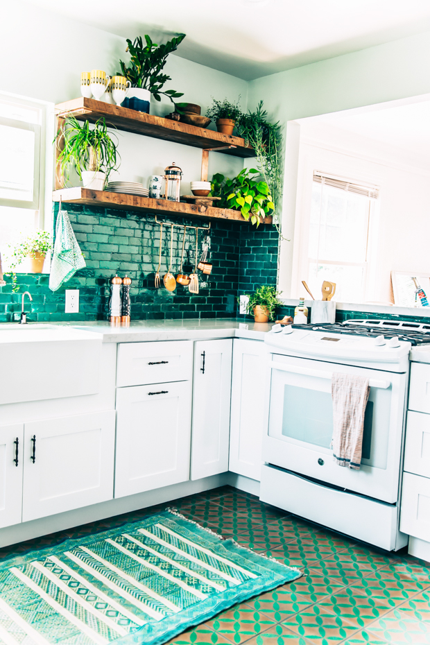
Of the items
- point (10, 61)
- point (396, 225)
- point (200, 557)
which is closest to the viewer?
point (200, 557)

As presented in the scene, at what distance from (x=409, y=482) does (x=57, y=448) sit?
1531 mm

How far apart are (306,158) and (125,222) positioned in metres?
2.00

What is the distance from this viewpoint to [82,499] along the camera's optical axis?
8.22 feet

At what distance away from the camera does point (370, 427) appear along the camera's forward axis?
8.01ft

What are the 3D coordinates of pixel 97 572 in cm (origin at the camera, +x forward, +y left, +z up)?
(219, 47, -99)

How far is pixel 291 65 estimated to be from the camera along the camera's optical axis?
3.57 m

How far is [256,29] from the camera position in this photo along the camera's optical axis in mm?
3039

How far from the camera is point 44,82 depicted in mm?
2904

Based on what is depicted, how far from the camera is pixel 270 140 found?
3.72 m

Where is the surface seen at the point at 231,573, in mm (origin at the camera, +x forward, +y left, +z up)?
(2240, -66, -1014)

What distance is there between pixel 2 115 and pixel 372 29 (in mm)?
2009

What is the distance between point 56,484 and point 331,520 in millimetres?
1279

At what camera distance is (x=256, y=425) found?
119 inches

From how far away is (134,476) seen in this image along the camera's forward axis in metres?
2.71

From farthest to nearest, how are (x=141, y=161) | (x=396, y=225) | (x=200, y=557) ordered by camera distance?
1. (x=396, y=225)
2. (x=141, y=161)
3. (x=200, y=557)

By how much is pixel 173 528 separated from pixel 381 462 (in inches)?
39.8

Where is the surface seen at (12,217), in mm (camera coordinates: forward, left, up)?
(2984, 1089, 566)

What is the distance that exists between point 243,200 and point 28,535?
234cm

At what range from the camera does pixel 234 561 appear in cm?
233

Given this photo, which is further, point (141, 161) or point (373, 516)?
point (141, 161)

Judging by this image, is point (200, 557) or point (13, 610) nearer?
point (13, 610)

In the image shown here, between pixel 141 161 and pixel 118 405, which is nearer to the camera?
pixel 118 405
